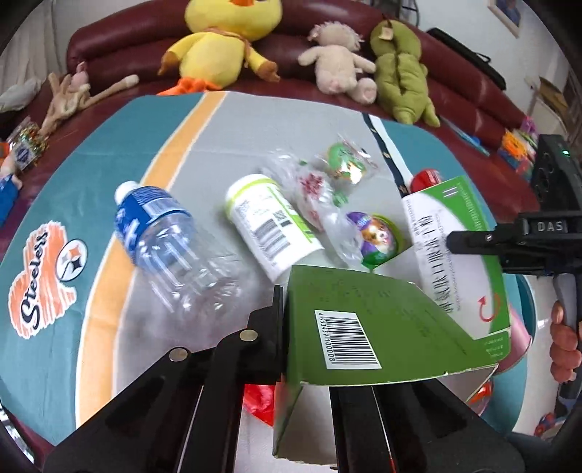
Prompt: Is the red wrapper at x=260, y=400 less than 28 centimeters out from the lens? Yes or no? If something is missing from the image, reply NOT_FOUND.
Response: Yes.

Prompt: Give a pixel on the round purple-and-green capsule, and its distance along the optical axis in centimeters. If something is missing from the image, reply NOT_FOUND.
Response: x=375, y=237, 20.3 centimeters

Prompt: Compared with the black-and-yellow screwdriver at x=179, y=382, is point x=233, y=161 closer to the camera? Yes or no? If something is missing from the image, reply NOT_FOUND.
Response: NOT_FOUND

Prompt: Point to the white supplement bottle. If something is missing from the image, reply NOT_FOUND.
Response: x=269, y=226

